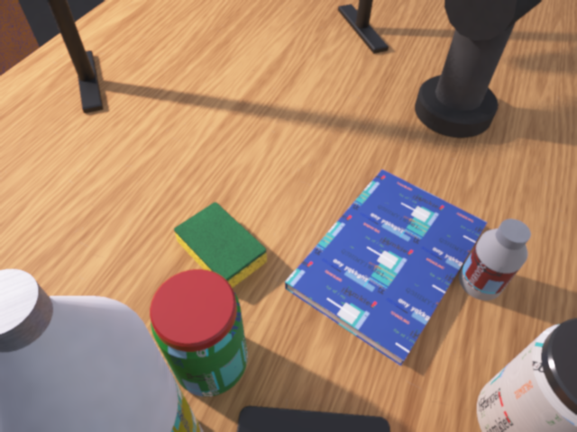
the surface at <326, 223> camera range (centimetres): 60.0
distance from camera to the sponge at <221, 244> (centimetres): 54.4
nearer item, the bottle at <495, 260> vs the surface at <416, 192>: bottle at <495, 260>
